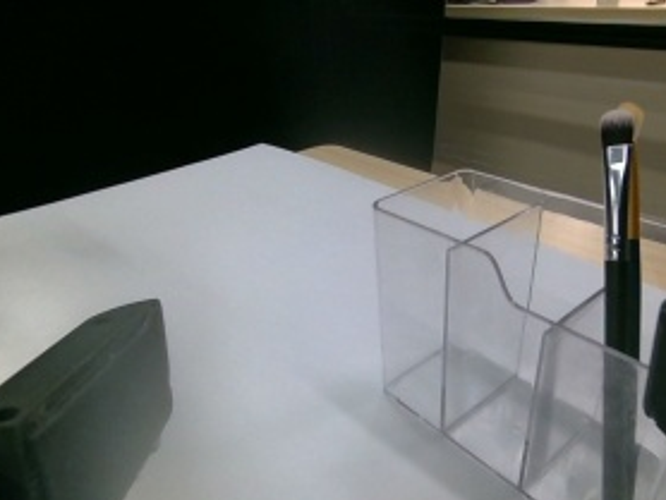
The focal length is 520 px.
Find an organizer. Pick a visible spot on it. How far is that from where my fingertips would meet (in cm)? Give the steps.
Where the fingertips would meet: pixel (402, 316), depth ≈ 11.2 cm
Organizer: pixel (497, 357), depth ≈ 18.5 cm
Forward = object depth − fingertip depth = 18.5 − 11.2 = 7.3 cm
Right of the fingertips ≈ 3.9 cm
Down from the fingertips ≈ 1.9 cm
Distance = √(forward² + right² + down²) = √(7.3² + 3.9² + 1.9²) = 8.5 cm
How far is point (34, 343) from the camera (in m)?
0.310
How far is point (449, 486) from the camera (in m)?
0.210
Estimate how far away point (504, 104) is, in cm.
157.2
